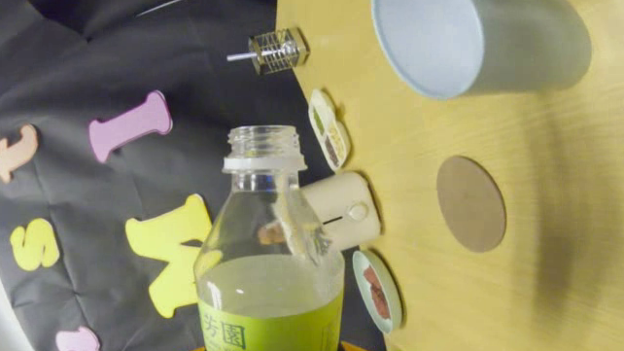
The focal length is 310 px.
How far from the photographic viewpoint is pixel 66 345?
2.298ft

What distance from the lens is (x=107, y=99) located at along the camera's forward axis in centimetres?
82.7

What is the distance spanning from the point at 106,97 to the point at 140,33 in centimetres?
28.0

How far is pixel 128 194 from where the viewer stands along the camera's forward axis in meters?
0.812

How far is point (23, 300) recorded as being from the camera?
27.51 inches

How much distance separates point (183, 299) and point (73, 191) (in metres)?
0.539

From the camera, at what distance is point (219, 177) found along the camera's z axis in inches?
33.14

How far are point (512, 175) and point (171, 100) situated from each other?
2.941 feet

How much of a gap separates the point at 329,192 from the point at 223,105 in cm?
53.4

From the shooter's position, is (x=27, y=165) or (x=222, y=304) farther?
(x=27, y=165)

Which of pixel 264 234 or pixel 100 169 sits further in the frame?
pixel 100 169

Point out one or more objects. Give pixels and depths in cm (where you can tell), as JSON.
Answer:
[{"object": "coaster", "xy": [471, 204]}, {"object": "bottle", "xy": [271, 292], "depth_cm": 9.6}, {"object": "metal nozzle", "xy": [274, 51], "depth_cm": 56.5}, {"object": "cup", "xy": [480, 29]}, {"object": "bench", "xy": [577, 331]}]

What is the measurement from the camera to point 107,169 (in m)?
0.811

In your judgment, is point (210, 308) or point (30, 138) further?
point (30, 138)

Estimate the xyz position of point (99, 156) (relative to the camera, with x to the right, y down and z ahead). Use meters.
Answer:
(-0.650, -0.095, 0.812)

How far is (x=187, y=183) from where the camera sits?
0.836 metres

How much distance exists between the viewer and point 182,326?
78.9cm

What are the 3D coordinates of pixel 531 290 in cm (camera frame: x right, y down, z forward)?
(18.5, 9.6, 19.2)
